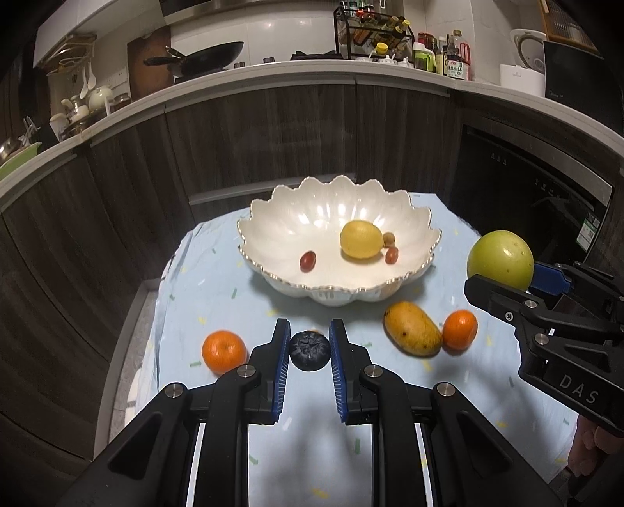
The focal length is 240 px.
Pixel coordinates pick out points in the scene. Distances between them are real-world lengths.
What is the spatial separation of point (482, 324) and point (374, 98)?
0.686 m

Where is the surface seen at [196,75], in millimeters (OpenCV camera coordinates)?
(-423, -713, 609)

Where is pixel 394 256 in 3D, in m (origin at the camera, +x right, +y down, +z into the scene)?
(0.123, -0.013, 0.331)

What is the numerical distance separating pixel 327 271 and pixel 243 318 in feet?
0.427

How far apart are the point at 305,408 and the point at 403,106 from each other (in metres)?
0.827

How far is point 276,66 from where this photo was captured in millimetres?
481

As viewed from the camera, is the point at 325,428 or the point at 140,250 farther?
the point at 140,250

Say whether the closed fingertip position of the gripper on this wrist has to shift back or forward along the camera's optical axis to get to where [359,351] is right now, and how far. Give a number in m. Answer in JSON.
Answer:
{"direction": "back", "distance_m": 0.038}

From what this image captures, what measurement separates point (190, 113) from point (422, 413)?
800 mm

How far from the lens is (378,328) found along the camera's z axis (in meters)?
0.263

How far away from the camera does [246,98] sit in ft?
1.808

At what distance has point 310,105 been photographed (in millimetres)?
593

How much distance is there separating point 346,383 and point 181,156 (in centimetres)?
79.6

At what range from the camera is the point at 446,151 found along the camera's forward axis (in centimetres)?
71.8

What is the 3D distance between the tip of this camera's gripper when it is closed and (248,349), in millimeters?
149

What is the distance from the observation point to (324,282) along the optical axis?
31.6 centimetres

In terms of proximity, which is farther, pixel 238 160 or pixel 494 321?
pixel 238 160

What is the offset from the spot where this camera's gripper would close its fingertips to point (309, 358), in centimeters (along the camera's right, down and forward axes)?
(0.0, 1.0, -2.1)

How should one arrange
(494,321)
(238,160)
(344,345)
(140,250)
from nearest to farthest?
(344,345)
(494,321)
(238,160)
(140,250)

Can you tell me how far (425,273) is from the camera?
0.320 meters

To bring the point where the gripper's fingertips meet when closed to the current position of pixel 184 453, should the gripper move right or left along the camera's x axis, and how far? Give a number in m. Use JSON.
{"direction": "left", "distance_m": 0.037}

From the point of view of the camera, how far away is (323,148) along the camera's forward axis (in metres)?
0.693

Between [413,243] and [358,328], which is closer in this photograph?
[358,328]

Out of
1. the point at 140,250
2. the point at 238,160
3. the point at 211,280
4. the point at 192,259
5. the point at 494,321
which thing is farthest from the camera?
the point at 140,250

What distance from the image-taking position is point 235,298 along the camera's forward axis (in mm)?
306

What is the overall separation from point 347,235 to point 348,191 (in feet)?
0.460

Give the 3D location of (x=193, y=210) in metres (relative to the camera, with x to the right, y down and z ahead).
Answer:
(-0.409, -0.194, 0.761)
